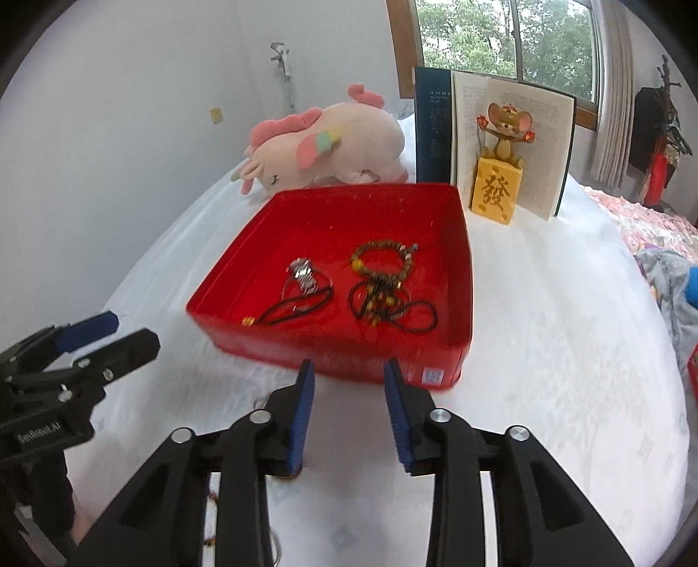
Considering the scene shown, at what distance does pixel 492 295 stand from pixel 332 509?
249 millimetres

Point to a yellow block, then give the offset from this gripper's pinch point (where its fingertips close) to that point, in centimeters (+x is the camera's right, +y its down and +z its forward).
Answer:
(499, 174), offset (20.6, -20.5, 16.7)

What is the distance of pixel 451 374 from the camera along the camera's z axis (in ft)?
0.575

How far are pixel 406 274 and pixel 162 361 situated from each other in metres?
0.313

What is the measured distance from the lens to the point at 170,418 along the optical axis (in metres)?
0.217

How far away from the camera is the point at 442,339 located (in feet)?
0.758

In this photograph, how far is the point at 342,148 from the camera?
38.7 cm

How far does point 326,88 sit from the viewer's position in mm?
1348

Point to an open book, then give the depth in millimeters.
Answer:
[492, 139], 287 millimeters

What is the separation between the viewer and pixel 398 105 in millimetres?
1404

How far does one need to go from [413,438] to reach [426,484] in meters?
0.125

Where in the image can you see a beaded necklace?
[384,305]

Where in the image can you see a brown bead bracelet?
[384,257]

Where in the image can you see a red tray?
[463,279]

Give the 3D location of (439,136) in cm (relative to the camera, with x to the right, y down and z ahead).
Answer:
(12.8, -22.5, 31.0)

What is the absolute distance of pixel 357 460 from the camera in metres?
0.175

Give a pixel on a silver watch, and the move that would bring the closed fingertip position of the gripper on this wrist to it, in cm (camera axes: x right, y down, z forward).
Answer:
[302, 274], offset (-5.2, -6.3, 17.1)

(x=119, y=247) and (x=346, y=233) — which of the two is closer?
(x=346, y=233)

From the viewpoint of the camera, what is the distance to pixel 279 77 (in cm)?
128.4

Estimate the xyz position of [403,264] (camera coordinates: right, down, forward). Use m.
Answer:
(0.064, -0.038, 0.304)

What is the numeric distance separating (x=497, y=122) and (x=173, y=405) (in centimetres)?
52.5

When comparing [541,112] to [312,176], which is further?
[312,176]

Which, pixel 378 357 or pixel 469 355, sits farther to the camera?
pixel 469 355
